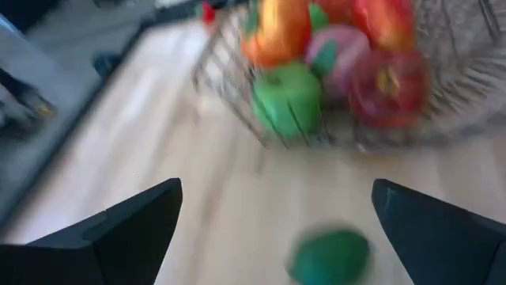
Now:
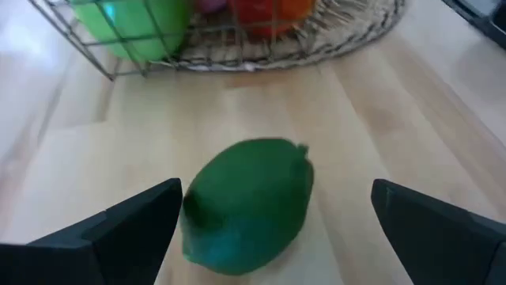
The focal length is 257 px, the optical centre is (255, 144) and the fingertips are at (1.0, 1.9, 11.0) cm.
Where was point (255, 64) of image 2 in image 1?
[366, 145]
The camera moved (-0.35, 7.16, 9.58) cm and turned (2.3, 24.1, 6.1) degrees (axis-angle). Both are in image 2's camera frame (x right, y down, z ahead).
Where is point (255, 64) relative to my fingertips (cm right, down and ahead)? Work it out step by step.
In image 1: (366, 145)
Lens distortion: small
Corrected for the turn = (366, 145) rotated by (-2.3, -24.1, -6.1) degrees = (252, 150)
Parallax in y = 150 - 64 = 86 px
Pixels from centre = 150 - 144 = 6 px
Depth = (focal length * move down - pixels from centre * move ahead) / parallax = (257 * 7.16 - 6 * 9.58) / 86 = (1840.12 - 57.48) / 86 = 1782.64 / 86 = 20.7 cm
Right of the camera = (x - centre x) * depth / focal length = (255 - 255) * 20.7 / 257 = 0.0 cm
Down from the camera = (y - centre y) * depth / focal length = (64 - 144) * 20.7 / 257 = -6.4 cm
From the fingertips = (right, down, depth) - fingertips = (0.0, -6.4, 20.7) - (1.0, 1.9, 11.0) = (-1.0, -8.3, 9.7) cm
Between the fingers? no
